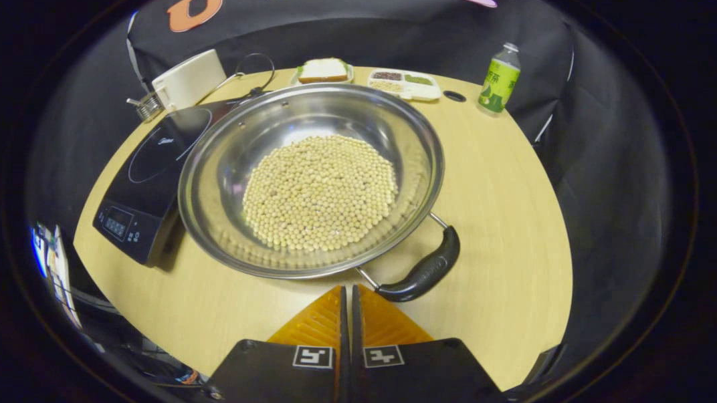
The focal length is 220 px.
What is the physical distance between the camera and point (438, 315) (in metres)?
0.177

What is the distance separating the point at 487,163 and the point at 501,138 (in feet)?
0.359

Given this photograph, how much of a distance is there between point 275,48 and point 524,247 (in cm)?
87.9

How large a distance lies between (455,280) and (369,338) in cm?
15.3

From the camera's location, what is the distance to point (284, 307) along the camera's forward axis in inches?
7.10

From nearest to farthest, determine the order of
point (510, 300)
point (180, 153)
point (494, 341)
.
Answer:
point (494, 341)
point (510, 300)
point (180, 153)

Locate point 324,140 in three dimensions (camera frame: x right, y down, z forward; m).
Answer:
(-0.046, -0.096, 0.283)

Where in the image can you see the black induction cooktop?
(147, 180)

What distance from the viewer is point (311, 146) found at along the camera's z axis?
27.6 cm

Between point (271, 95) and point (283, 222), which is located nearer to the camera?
point (283, 222)

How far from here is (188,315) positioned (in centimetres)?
15.7

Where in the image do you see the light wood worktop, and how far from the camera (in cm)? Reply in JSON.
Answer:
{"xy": [505, 226], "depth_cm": 23.3}

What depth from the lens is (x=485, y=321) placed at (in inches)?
6.56

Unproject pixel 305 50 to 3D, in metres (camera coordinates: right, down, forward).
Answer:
(-0.169, -0.586, 0.544)

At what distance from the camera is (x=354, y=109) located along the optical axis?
0.269 metres

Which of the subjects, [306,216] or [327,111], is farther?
[327,111]

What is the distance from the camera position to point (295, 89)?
10.18 inches

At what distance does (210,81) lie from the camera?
44.6 centimetres

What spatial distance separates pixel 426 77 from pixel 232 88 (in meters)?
0.564
